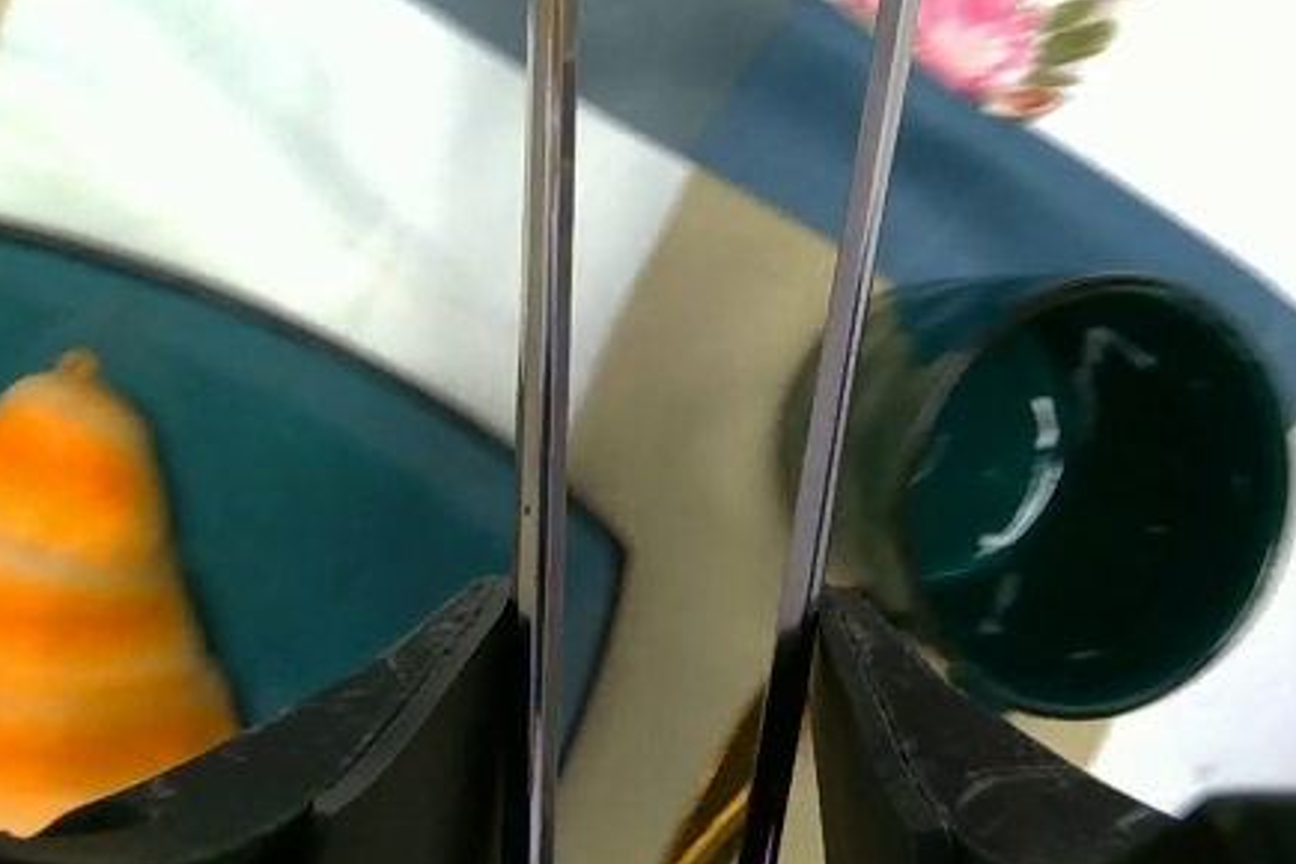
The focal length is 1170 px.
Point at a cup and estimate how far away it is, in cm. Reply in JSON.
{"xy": [1065, 490], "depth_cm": 30.5}
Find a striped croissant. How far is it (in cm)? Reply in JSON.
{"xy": [31, 674], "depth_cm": 21.3}
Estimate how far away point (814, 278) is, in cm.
29.1
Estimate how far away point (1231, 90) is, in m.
0.32
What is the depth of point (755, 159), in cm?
28.0
